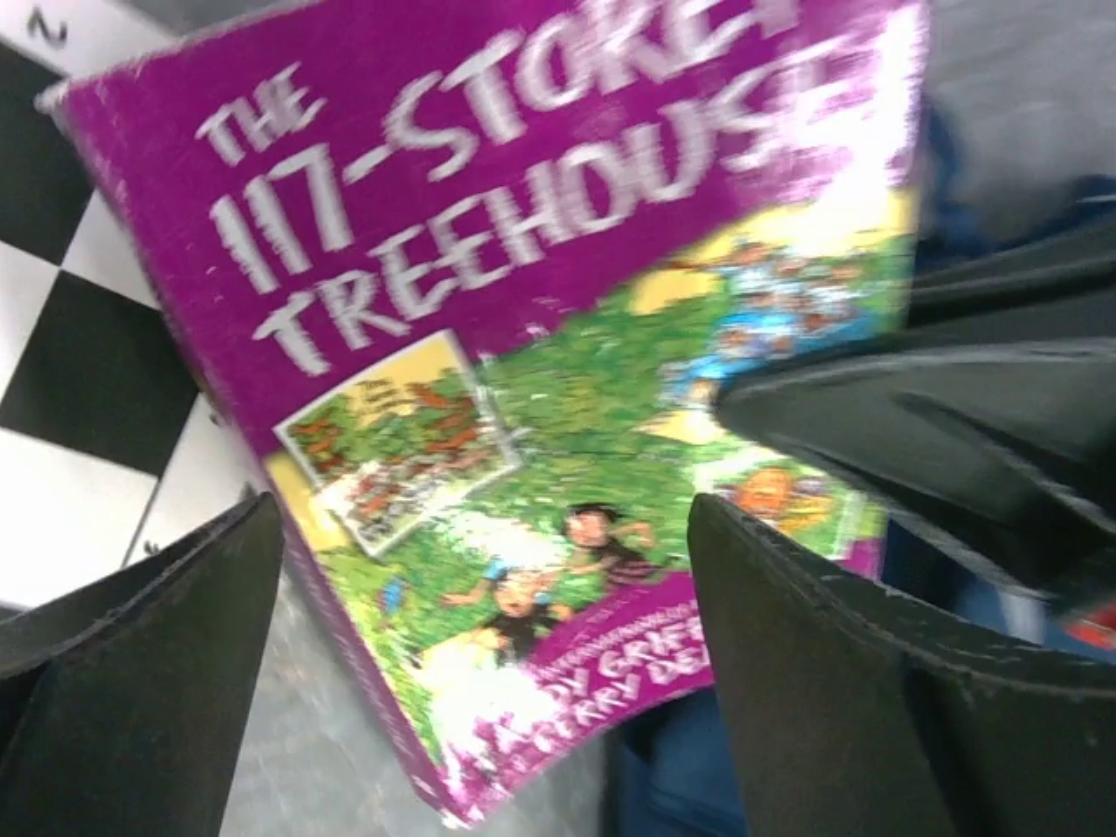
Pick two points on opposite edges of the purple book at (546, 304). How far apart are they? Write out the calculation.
True size ≈ 13.3 cm
Opposite edges: (260, 458), (916, 106)
Size in the image = √((916 − 260)² + (458 − 106)²) = 744 px
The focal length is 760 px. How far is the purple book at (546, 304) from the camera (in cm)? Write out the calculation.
Distance = focal length × true size / size in the image = 760 × 13.3 / 744 = 13.6 cm
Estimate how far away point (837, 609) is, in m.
0.088
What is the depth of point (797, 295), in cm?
14.6
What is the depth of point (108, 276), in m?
0.167
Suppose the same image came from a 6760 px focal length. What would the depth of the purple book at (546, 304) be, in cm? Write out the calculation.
Distance = focal length × true size / size in the image = 6760 × 13.3 / 744 = 120.8 cm
